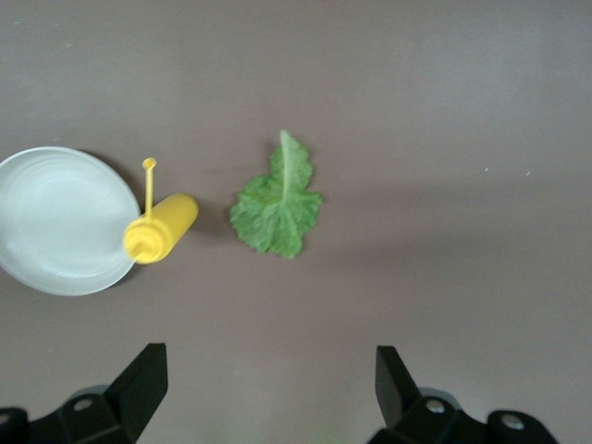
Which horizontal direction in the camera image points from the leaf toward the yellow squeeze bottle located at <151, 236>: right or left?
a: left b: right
a
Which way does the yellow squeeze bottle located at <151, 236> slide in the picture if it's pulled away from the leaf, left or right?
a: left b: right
a
